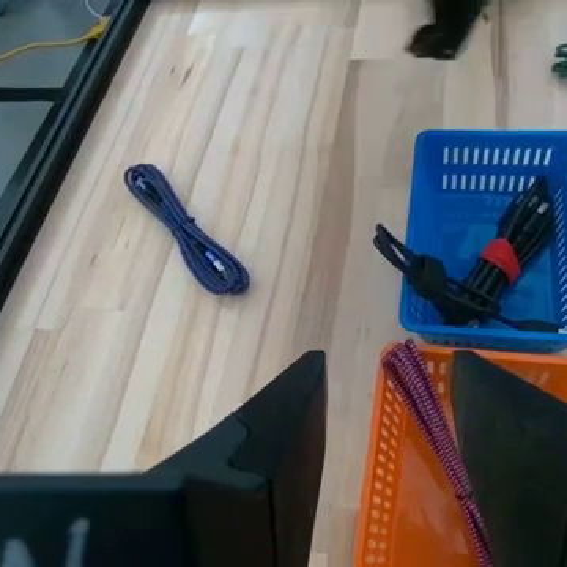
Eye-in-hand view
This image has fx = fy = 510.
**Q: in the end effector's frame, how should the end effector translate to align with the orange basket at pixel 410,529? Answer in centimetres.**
Getting the TCP in line with the orange basket at pixel 410,529 takes 2.7 cm right and 17.5 cm down.

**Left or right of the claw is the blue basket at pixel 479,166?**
With the gripper as reference, the blue basket at pixel 479,166 sits to the right.

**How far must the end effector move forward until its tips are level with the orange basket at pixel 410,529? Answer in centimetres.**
The approach-axis offset between the TCP and the orange basket at pixel 410,529 is 13.1 cm.

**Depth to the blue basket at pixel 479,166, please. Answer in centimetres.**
The camera sees the blue basket at pixel 479,166 at a depth of 37.7 cm.

